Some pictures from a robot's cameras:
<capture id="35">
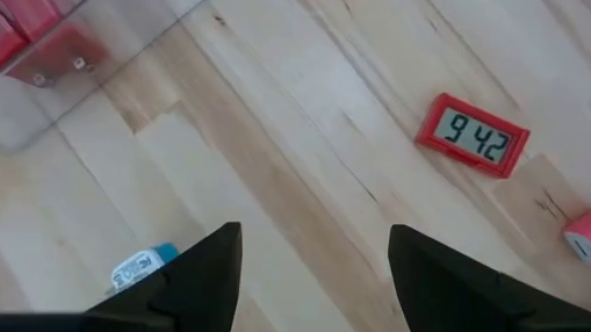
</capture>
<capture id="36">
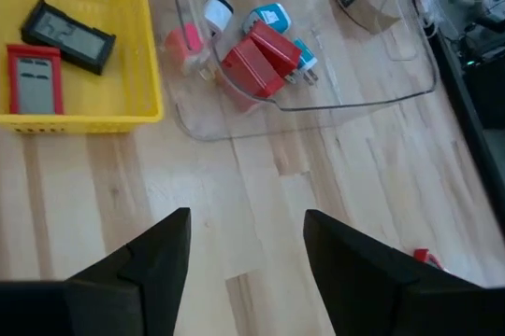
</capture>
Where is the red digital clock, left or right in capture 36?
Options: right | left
left
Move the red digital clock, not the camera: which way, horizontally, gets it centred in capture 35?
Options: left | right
left
